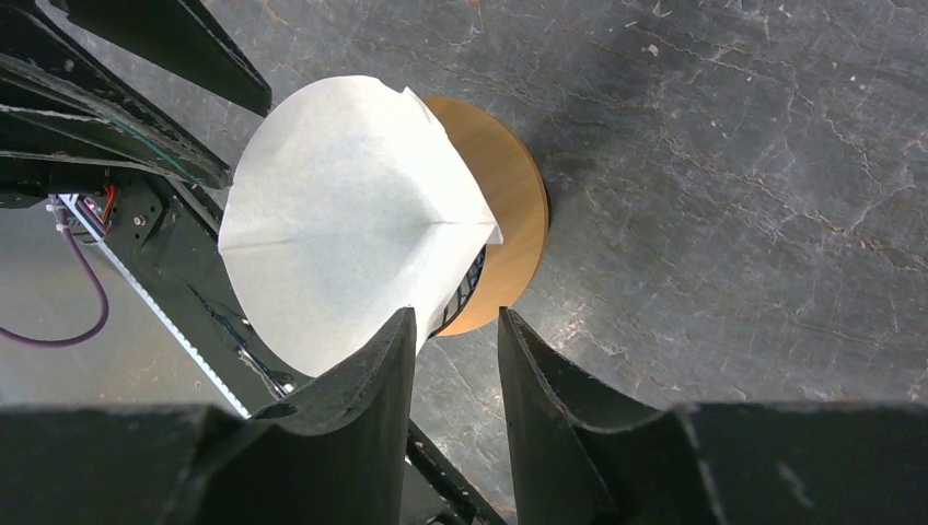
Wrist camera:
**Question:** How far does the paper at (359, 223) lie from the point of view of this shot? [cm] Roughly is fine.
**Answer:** 18 cm

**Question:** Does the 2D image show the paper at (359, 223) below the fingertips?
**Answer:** No

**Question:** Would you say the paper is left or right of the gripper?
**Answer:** Left

